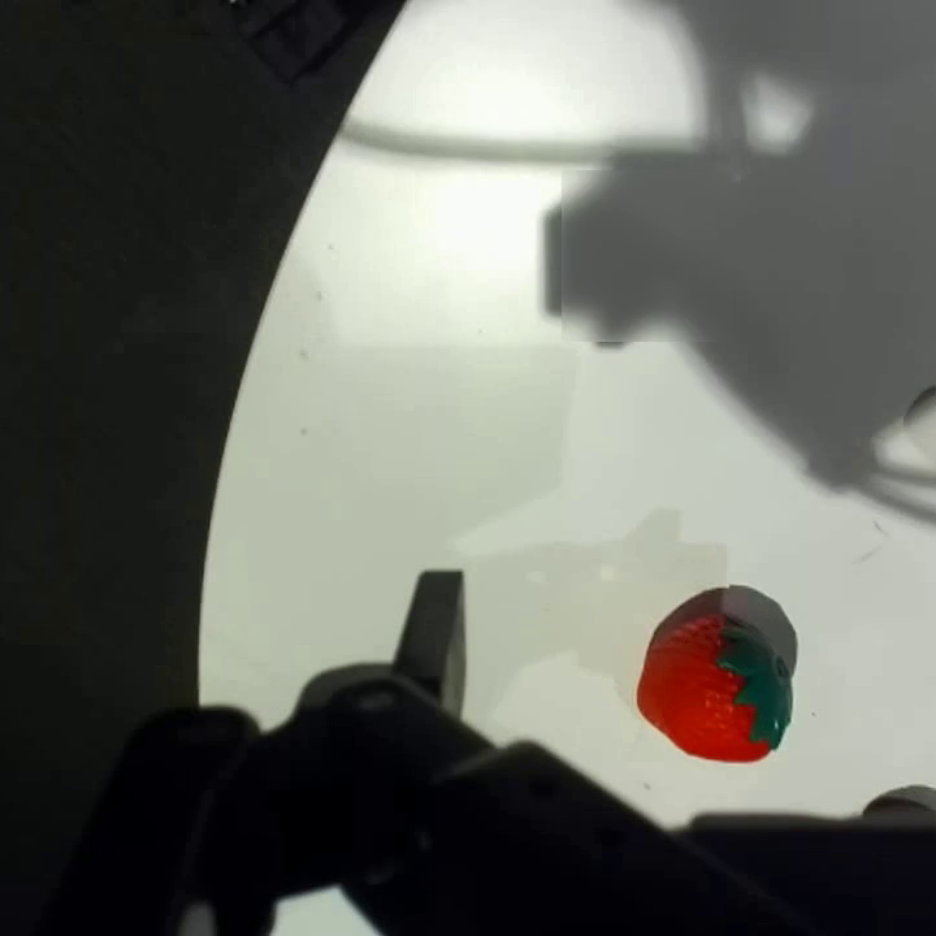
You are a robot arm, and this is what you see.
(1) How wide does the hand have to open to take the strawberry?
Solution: Probably around 47 millimetres.
